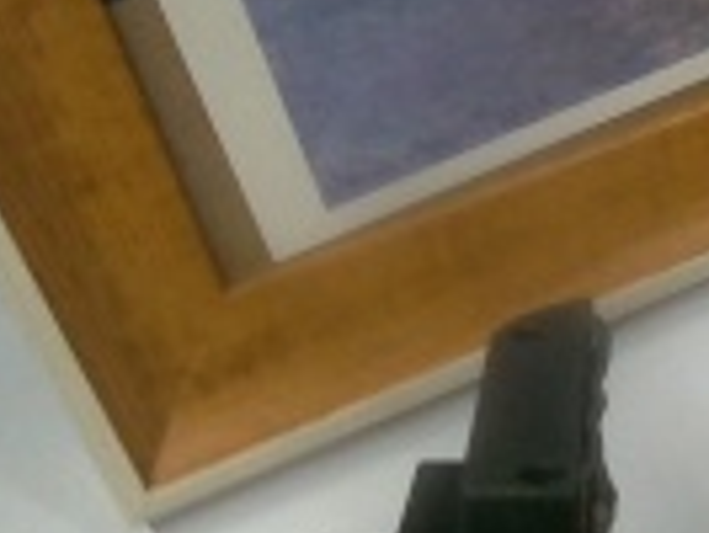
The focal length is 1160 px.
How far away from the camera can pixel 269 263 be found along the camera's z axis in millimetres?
186

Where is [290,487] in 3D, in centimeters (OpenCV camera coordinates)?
(-1.0, 3.6, 19.2)

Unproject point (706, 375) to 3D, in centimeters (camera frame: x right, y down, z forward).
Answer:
(6.0, 1.9, 19.2)

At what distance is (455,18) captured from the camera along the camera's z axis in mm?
177

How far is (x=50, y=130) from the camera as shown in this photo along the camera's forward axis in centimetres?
16.8

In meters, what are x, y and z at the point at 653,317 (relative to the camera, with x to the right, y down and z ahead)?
(0.053, 0.009, 0.202)

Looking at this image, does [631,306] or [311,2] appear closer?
[311,2]

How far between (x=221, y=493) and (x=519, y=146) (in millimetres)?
74

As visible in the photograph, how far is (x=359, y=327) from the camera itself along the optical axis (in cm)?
19.1

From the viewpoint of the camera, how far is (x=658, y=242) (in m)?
0.198

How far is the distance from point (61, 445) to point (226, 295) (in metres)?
0.044

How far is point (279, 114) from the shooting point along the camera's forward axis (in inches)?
6.96

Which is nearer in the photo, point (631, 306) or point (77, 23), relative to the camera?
point (77, 23)

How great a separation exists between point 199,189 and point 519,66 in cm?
5.2

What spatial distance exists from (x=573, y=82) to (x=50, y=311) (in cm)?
8.6

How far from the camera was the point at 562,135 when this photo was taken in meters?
0.188

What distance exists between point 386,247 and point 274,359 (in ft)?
0.083

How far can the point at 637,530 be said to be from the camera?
176 millimetres

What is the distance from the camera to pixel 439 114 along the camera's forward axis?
0.598ft

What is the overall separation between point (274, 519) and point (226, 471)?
0.44 inches
